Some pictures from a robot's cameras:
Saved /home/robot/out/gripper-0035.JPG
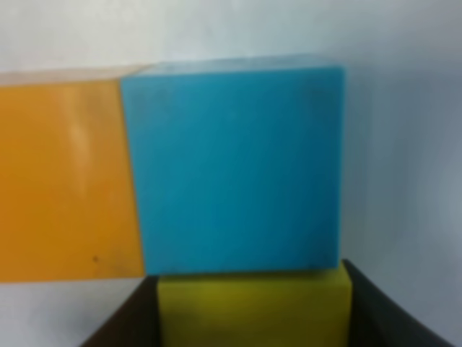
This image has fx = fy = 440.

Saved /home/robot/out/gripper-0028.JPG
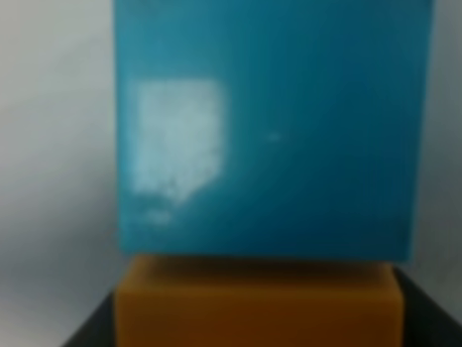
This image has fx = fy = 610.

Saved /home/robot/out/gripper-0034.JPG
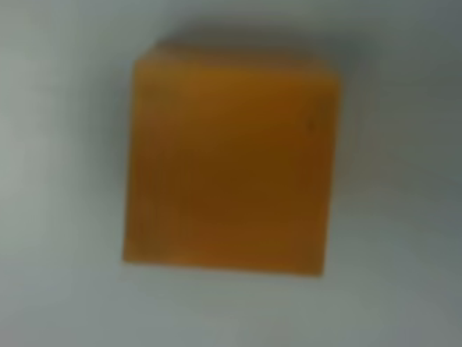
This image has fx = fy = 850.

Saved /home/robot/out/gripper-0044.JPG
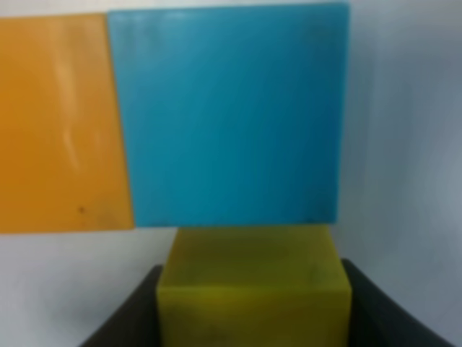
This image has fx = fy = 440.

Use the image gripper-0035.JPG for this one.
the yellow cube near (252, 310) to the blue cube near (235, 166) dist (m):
0.036
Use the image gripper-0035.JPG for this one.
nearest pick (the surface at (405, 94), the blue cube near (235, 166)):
blue cube near (235, 166)
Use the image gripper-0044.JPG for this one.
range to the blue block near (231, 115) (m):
0.081
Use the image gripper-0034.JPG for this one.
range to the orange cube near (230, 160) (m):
0.166
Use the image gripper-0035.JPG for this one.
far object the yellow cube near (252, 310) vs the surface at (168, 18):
surface at (168, 18)
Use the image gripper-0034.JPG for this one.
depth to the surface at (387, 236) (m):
0.220
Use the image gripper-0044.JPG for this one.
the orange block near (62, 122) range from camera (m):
0.083
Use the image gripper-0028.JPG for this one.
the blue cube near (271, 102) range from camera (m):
0.085
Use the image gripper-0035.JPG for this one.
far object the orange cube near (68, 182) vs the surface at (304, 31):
surface at (304, 31)
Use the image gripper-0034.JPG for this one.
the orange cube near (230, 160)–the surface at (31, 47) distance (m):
0.074
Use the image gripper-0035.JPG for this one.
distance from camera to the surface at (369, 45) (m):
0.127
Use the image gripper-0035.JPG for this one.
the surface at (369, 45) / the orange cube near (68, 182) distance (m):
0.090
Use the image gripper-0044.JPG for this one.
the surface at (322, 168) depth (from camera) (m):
0.084
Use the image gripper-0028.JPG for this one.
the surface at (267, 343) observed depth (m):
0.097
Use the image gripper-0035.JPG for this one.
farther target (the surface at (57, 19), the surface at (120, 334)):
surface at (57, 19)
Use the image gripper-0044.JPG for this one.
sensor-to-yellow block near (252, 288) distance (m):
0.097
